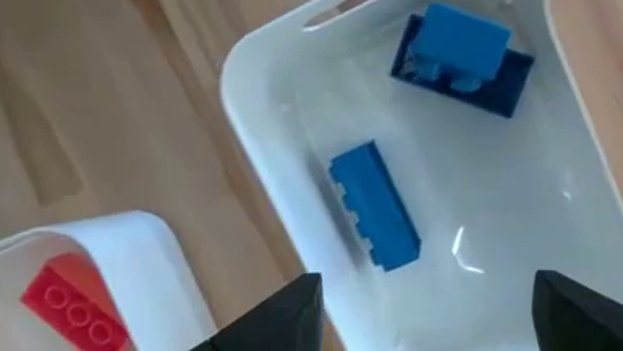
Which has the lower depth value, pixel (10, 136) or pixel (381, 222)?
pixel (381, 222)
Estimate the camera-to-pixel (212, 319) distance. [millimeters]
~323 mm
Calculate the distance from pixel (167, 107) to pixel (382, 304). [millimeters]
~167 mm
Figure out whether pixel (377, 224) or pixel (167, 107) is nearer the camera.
pixel (377, 224)
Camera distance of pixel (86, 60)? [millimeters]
~319 mm
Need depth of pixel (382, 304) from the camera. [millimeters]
~298 mm
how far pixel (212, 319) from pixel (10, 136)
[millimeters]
~161 mm
